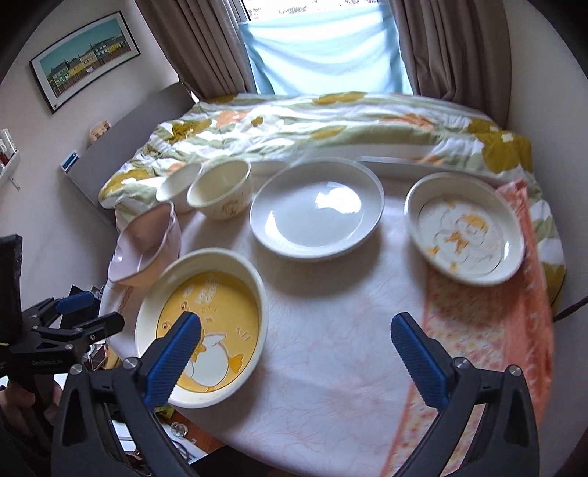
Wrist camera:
Q: Quick one: depth of the small duck plate seen at (x=465, y=229)? Reply in plain English.
A: It's roughly 23.5 centimeters from the lens.
Q: Depth-wise, which is further back, the plain white plate seen at (x=316, y=209) or the round table seen at (x=331, y=367)? Reply in plain English.
A: That's the plain white plate.
Q: Tell which is farther away: the pink square bowl seen at (x=147, y=250) or the floral quilt seen at (x=312, y=125). Reply in plain English.
A: The floral quilt is the farther one.
Q: How far away does the yellow cartoon plate seen at (x=206, y=327) sit from the point where this was shot? Reply in plain English.
A: Close to 24.7 centimeters.
